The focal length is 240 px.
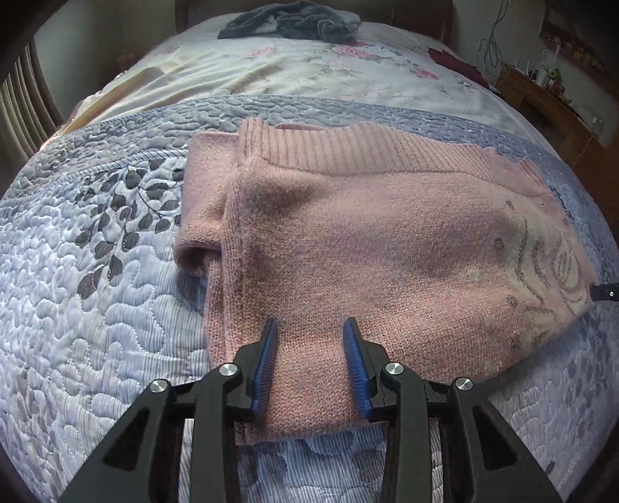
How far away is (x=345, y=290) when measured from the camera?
14.2 cm

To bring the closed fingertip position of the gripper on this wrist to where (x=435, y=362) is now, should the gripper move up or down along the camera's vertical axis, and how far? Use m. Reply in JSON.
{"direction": "down", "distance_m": 0.021}

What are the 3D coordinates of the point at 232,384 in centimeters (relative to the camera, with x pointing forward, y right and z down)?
(7.1, -2.7, 4.2)

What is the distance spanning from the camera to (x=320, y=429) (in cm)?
9.0

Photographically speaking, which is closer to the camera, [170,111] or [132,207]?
[132,207]

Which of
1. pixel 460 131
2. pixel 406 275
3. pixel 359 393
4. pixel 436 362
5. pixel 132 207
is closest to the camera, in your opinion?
pixel 359 393

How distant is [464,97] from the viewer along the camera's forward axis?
0.450m

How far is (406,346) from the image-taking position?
0.117 meters

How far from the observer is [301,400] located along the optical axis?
96 mm

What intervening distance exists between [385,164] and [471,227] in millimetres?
94

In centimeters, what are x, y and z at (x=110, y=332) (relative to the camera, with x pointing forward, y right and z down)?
(11.2, -13.2, 4.6)

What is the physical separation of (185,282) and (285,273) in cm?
6.5

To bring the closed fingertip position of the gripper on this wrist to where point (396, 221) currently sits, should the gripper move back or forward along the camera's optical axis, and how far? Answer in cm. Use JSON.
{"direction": "forward", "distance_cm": 3.2}

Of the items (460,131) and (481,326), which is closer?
(481,326)

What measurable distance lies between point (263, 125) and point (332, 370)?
0.703 ft

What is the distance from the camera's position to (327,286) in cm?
14.1

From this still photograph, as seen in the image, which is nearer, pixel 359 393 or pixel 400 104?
pixel 359 393

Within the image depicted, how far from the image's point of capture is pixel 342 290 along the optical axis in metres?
0.141

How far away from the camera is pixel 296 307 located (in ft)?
0.435

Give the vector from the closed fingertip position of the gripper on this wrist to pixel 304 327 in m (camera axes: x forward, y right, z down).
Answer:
(-0.004, -0.002, 0.000)

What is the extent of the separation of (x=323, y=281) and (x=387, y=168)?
121mm

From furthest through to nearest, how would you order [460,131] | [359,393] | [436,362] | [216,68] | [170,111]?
[216,68] → [460,131] → [170,111] → [436,362] → [359,393]

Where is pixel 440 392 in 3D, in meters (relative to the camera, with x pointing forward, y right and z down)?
(0.067, 0.047, 0.046)

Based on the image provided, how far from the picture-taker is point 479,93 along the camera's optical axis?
51.0 cm

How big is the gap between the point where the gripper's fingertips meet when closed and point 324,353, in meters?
0.020

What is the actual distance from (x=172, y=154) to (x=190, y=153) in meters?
0.047

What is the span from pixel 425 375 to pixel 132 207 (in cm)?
26.1
